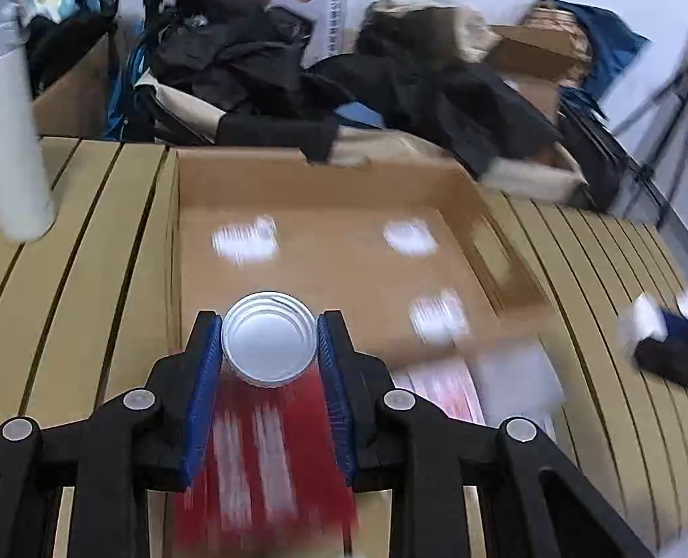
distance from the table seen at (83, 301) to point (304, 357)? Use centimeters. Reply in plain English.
From the table seen at (83, 301) to point (304, 357) it is 26.0 cm.

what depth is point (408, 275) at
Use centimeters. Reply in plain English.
Relative to the camera, point (408, 275) sits at a depth of 41.0 cm.

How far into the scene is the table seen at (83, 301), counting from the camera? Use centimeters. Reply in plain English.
The table seen at (83, 301) is at a depth of 29.1 cm.

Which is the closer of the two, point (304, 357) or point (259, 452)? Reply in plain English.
Depth-wise, of point (304, 357) and point (259, 452), the nearer is point (304, 357).

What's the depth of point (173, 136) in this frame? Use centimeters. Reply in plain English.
The camera depth at point (173, 136) is 52.8 cm.

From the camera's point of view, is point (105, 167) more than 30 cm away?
Yes

